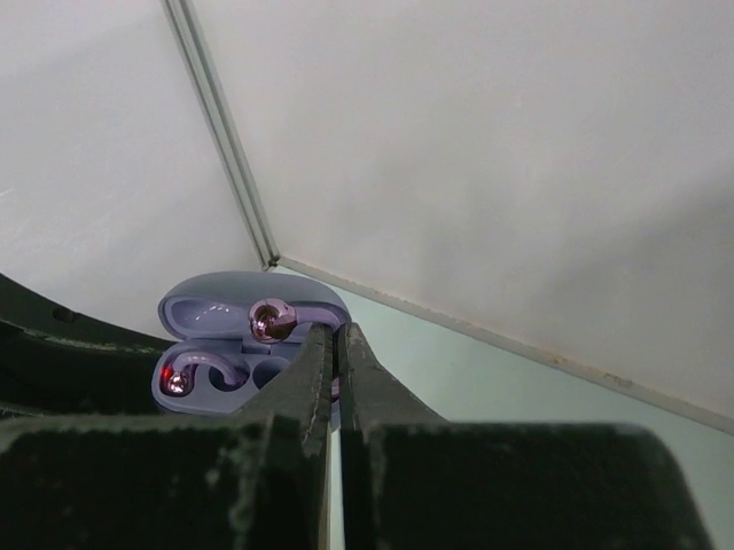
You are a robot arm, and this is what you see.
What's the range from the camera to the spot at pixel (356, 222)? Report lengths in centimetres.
approximately 75.9 centimetres
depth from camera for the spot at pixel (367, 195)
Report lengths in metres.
approximately 0.706 metres
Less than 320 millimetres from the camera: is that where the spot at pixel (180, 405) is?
yes
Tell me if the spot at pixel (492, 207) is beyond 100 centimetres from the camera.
no
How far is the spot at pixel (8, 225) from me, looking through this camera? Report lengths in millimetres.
approximately 587 millimetres
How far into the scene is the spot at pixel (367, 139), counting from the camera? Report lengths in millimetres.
approximately 642 millimetres
